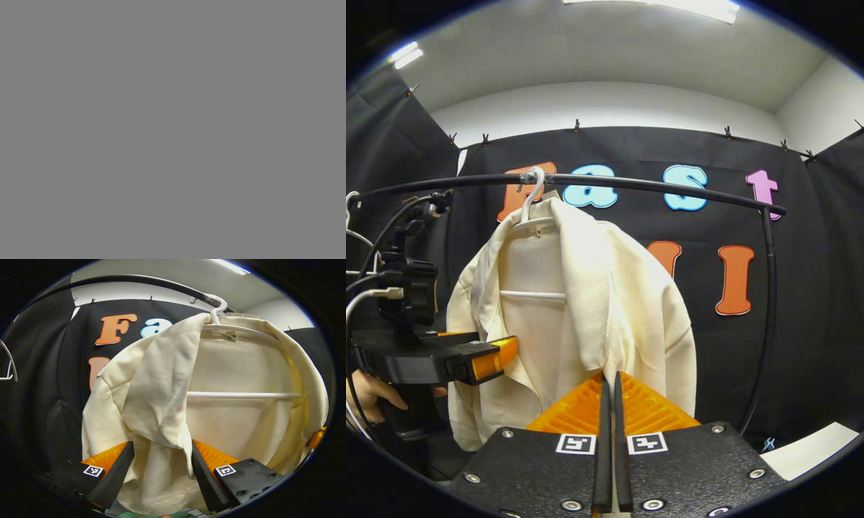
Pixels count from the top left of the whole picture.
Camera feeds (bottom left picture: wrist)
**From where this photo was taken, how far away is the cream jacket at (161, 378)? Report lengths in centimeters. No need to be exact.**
Around 11 centimeters.

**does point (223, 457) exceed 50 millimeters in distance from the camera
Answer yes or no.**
Yes.

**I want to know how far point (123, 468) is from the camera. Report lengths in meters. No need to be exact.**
Around 0.08 meters.

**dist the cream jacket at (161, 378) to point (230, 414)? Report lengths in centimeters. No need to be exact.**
Around 9 centimeters.

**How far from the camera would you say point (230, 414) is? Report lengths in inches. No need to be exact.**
Around 5 inches.

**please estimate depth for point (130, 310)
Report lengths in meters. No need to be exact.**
Around 0.69 meters.

